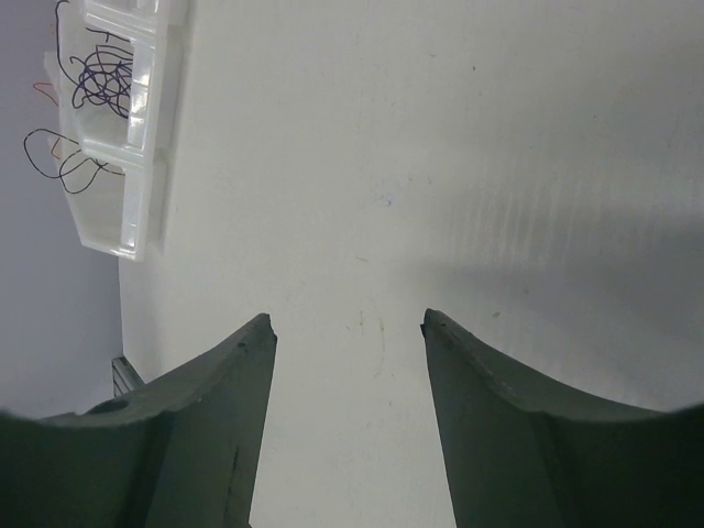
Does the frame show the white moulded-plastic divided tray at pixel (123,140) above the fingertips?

yes

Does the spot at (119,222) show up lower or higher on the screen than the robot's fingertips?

higher

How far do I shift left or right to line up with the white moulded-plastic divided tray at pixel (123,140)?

8.9 inches to the left

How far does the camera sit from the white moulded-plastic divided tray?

16.6 inches

